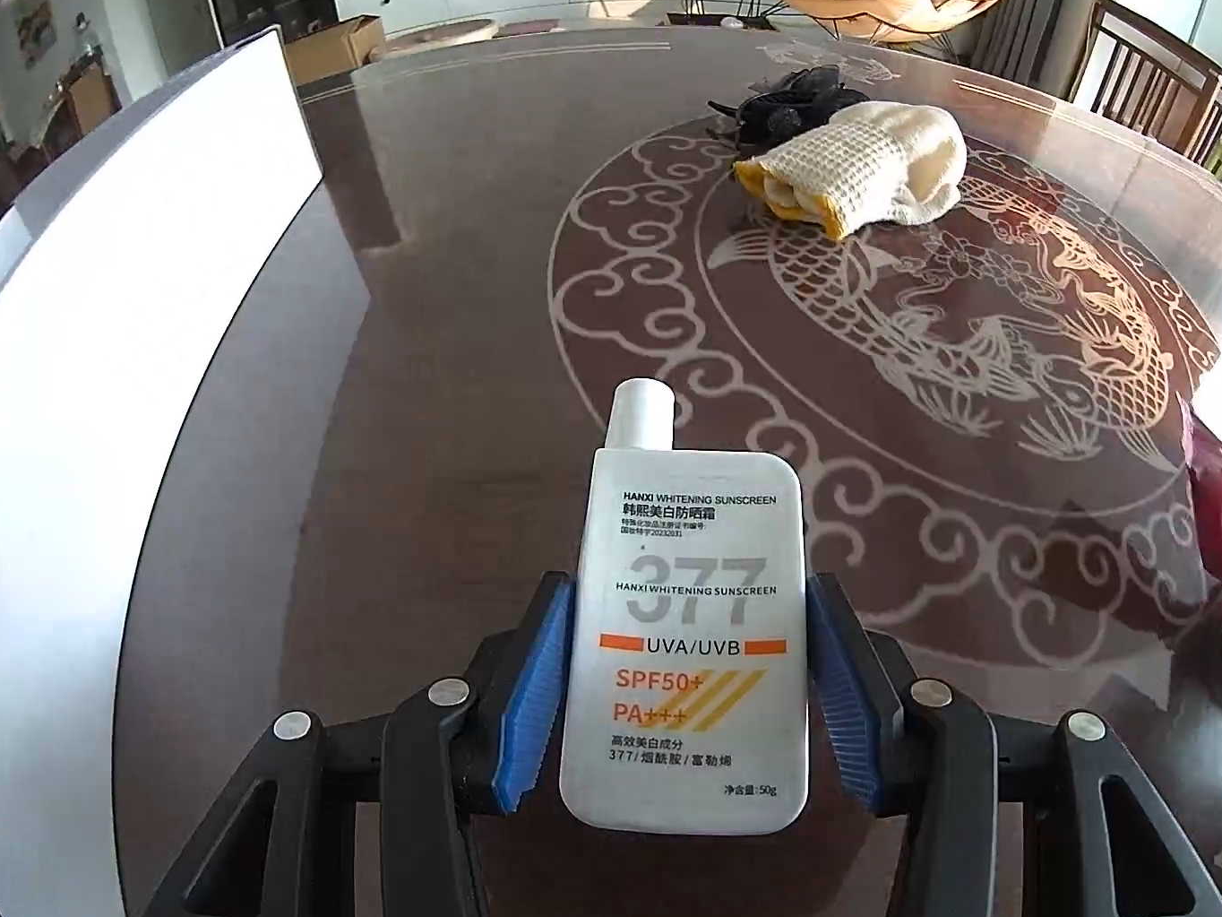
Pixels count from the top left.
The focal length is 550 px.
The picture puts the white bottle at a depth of 10.0 centimetres.
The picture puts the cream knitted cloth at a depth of 19.7 centimetres.
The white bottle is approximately 4.8 centimetres in width.
